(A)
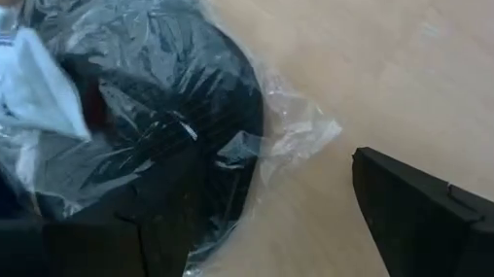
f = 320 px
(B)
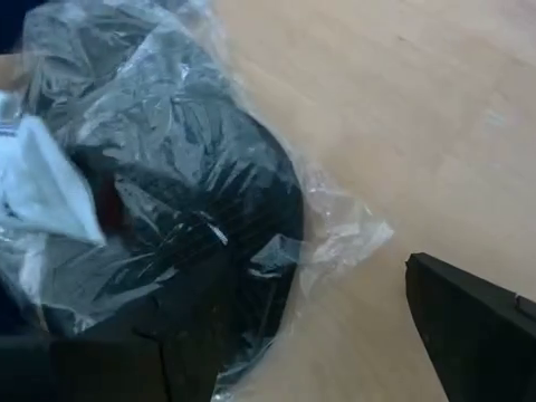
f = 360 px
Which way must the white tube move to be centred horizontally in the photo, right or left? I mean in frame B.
right
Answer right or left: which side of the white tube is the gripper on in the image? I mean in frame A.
right
